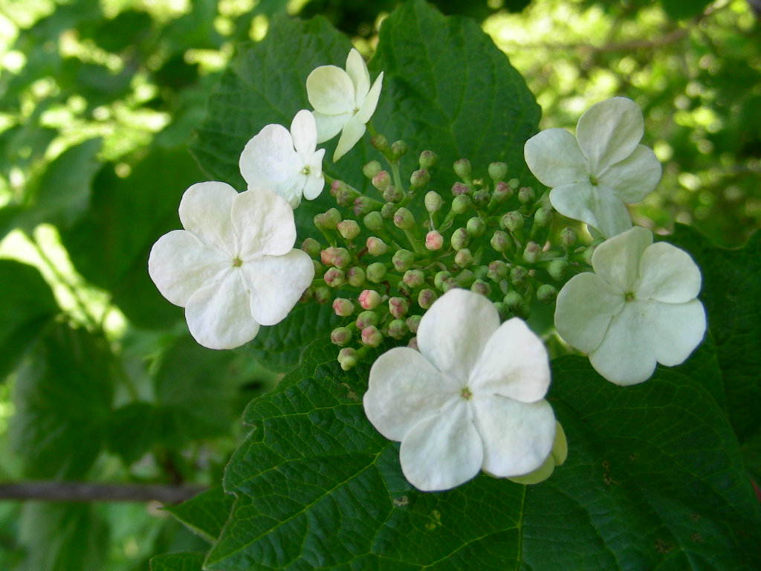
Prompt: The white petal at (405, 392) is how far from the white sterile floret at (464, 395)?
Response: about 0.7 centimeters

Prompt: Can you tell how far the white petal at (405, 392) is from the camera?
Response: about 11.4 centimeters

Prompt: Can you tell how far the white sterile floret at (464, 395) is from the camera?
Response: about 11.5 centimeters

